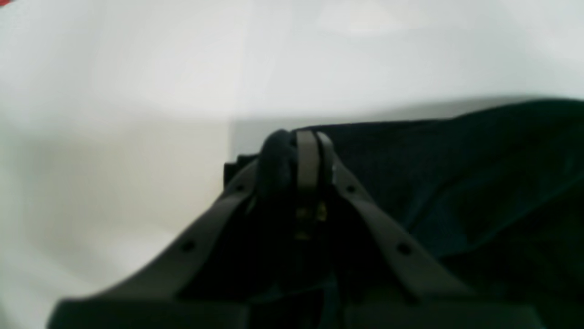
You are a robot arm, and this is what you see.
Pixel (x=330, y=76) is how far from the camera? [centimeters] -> 16.3
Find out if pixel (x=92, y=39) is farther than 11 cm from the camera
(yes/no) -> Yes
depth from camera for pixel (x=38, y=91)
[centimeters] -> 16.2
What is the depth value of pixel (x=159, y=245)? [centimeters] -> 16.1
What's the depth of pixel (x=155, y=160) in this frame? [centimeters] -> 16.1
